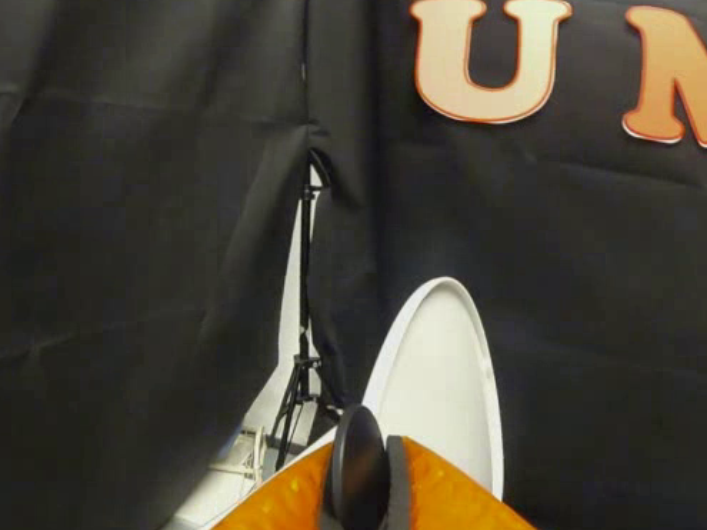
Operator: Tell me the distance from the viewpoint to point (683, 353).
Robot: About 80.3 centimetres.
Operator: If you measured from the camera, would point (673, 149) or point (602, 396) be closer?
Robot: Point (673, 149).
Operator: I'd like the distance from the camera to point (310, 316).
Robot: About 134.8 centimetres.
